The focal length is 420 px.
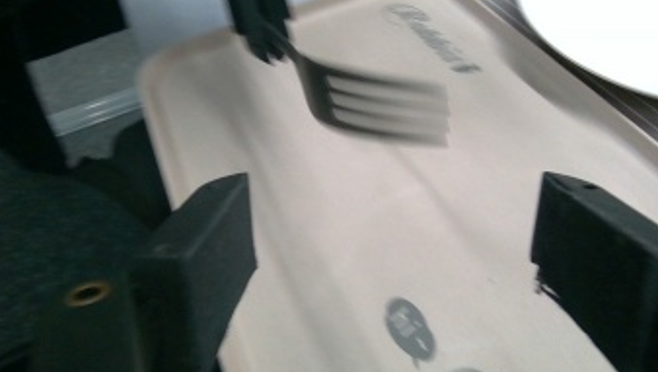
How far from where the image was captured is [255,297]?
0.221m

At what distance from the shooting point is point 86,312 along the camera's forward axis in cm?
6.3

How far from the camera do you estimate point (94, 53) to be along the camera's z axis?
1708 millimetres

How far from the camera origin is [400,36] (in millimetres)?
328

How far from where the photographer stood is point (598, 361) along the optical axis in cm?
18.5

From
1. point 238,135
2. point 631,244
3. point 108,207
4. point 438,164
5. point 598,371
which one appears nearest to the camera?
point 631,244

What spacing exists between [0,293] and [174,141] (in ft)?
0.406

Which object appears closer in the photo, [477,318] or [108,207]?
[477,318]

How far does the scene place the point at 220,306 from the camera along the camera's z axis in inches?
3.34

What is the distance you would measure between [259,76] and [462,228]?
0.607 ft

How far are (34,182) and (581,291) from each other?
31.8cm

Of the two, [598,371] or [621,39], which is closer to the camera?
[598,371]

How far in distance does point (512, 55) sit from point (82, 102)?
1.644 metres

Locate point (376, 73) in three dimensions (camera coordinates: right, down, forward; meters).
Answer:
(0.035, -0.083, 0.307)

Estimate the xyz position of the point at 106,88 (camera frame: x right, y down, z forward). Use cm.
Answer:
(-82.2, -36.1, 160.0)

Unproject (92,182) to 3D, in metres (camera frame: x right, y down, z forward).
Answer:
(-0.194, -0.003, 0.358)

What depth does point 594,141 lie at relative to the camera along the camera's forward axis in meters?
0.252

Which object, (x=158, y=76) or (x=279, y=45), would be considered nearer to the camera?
(x=279, y=45)

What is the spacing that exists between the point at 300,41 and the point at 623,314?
307 millimetres

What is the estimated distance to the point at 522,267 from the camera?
21.3cm

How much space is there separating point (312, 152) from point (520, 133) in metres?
0.134

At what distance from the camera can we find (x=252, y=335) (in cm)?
21.0

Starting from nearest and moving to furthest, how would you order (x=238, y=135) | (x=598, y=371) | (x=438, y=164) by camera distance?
1. (x=598, y=371)
2. (x=438, y=164)
3. (x=238, y=135)
